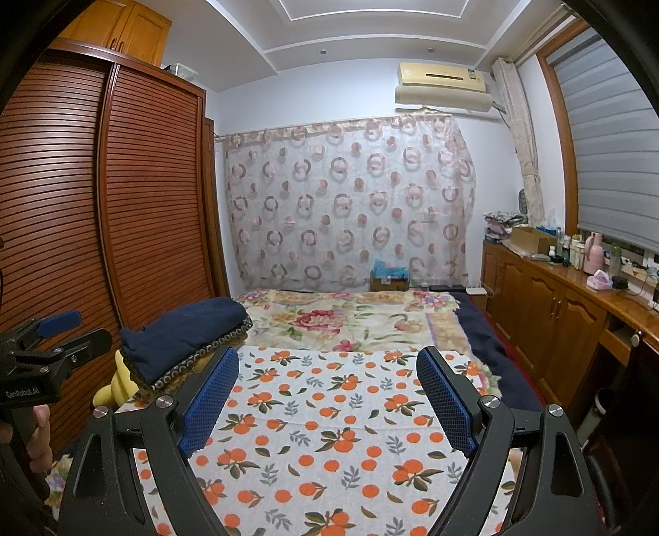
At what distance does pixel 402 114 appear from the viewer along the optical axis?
65.08 inches

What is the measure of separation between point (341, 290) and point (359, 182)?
90.1cm

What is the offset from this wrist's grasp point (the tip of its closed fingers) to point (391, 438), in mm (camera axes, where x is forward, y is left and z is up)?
(161, -85, -178)

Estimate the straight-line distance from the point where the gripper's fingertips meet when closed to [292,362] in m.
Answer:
0.38

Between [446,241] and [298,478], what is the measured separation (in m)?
1.97

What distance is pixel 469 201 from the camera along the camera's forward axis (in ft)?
5.72

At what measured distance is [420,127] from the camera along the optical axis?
1650 mm

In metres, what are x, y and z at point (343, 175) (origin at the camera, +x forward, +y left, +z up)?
(1.889, -0.121, 0.833)

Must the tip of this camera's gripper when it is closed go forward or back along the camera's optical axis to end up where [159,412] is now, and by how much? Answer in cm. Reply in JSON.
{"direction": "back", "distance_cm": 6.6}

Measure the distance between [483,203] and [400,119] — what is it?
95.1cm

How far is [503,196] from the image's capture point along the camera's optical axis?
1.67 meters

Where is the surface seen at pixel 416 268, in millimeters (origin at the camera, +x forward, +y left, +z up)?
(1977, -718, 101)

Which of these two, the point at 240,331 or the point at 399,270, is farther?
the point at 399,270

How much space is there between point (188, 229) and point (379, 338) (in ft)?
3.44

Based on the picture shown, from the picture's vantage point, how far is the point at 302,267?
7.080 feet

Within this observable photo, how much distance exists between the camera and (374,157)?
71.05 inches

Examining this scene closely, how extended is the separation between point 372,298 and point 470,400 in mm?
1333

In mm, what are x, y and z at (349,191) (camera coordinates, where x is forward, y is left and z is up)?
(1922, -167, 703)

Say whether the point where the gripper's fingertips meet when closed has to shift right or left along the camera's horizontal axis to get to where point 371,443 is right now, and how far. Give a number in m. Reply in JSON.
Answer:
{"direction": "right", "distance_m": 0.057}

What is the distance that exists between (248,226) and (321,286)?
32.78 inches

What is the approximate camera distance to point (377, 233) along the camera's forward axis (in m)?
1.98

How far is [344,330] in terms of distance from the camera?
107.9cm

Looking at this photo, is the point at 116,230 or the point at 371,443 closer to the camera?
the point at 371,443

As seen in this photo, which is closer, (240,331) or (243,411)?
(243,411)

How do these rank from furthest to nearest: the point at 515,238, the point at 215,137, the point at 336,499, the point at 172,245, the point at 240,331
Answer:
the point at 215,137 → the point at 515,238 → the point at 172,245 → the point at 240,331 → the point at 336,499

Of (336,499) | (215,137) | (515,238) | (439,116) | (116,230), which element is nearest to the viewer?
(336,499)

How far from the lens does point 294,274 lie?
218.9 cm
